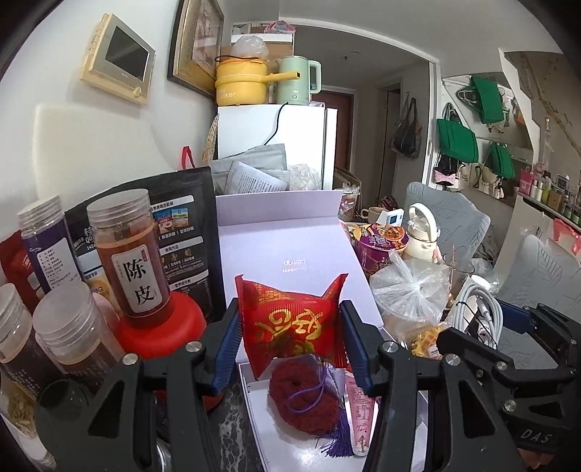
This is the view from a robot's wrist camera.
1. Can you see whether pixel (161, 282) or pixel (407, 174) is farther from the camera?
pixel (407, 174)
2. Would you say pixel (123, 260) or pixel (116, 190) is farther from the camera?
pixel (116, 190)
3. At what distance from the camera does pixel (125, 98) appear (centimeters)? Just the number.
29.2
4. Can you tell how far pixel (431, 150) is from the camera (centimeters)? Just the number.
149.0
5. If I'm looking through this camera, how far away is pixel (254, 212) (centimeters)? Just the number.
36.6
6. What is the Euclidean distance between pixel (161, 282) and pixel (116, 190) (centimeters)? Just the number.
12.7
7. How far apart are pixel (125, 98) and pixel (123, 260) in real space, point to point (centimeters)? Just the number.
41.3
